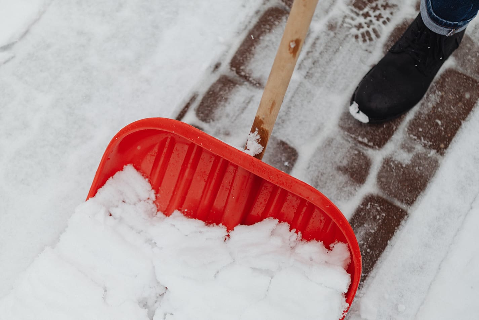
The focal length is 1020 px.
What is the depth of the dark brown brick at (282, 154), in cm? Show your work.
Edges: (266, 148), (295, 162)
True size ≈ 6.5 cm
Size in the image = sqrt((295 - 266)^2 + (162 - 148)^2) = 32 px
Depth = focal length * true size / size in the image = 1020 * 6.5 / 32 = 207.2 cm
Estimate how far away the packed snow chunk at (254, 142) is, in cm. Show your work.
Edges: (258, 129), (250, 155)
True size ≈ 5.2 cm
Size in the image = sqrt((258 - 250)^2 + (155 - 129)^2) = 27 px
Depth = focal length * true size / size in the image = 1020 * 5.2 / 27 = 196.4 cm
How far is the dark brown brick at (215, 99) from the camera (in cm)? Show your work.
Edges: (231, 78), (200, 120)
True size ≈ 10.7 cm
Size in the image = sqrt((231 - 200)^2 + (120 - 78)^2) = 52 px
Depth = focal length * true size / size in the image = 1020 * 10.7 / 52 = 209.9 cm
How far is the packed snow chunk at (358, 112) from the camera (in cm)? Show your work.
Edges: (351, 103), (368, 123)
True size ≈ 5.1 cm
Size in the image = sqrt((368 - 351)^2 + (123 - 103)^2) = 26 px
Depth = focal length * true size / size in the image = 1020 * 5.1 / 26 = 200.1 cm
